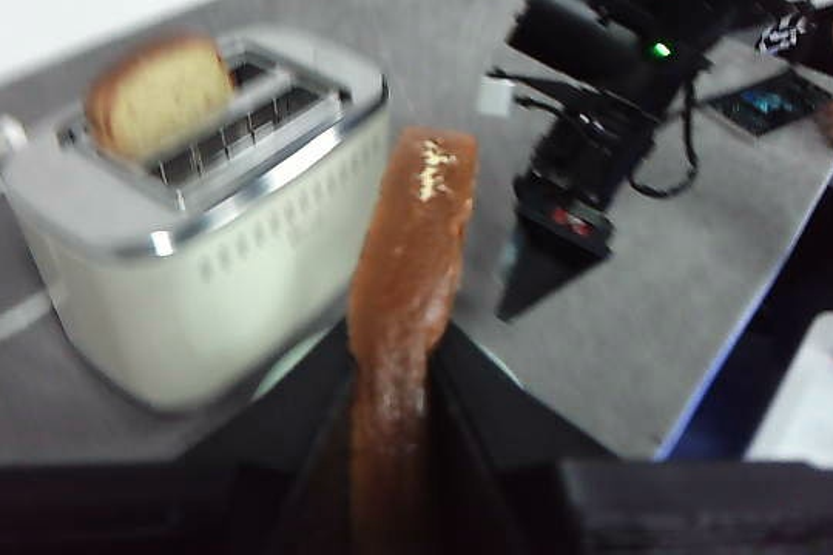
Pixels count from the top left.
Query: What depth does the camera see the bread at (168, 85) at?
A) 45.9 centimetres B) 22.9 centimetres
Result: A) 45.9 centimetres
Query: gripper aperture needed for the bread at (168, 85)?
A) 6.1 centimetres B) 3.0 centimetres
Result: A) 6.1 centimetres
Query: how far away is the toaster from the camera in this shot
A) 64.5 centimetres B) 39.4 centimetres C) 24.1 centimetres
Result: B) 39.4 centimetres
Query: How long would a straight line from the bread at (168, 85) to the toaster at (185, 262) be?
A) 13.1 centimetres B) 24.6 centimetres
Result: A) 13.1 centimetres
